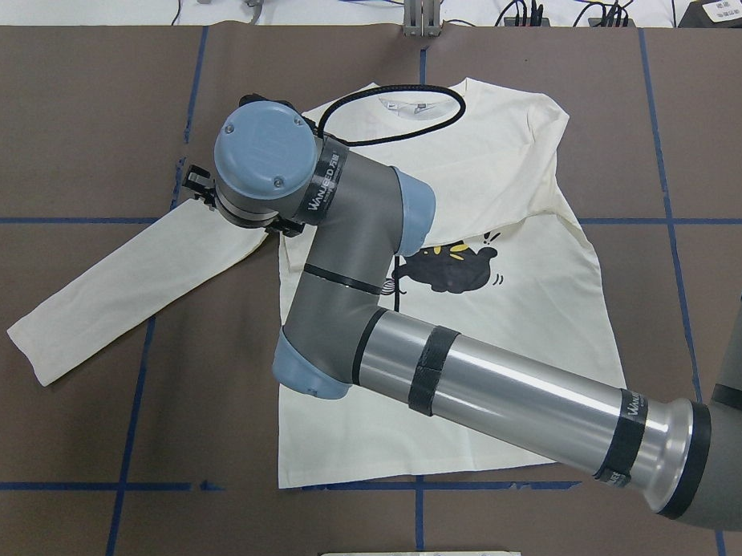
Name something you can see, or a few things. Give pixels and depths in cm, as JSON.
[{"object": "aluminium frame post", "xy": [420, 18], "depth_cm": 99.1}, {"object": "black labelled box", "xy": [703, 14], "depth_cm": 111.3}]
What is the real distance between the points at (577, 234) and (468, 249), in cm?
17.4
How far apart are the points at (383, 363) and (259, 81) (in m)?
0.724
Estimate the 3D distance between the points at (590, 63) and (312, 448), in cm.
81.3
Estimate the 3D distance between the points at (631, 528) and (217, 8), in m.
1.251
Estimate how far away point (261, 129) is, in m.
0.434
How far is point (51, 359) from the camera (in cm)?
80.2
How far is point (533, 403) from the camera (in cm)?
45.0
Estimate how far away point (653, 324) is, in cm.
84.5
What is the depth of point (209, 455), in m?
0.768
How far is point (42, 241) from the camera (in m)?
0.883
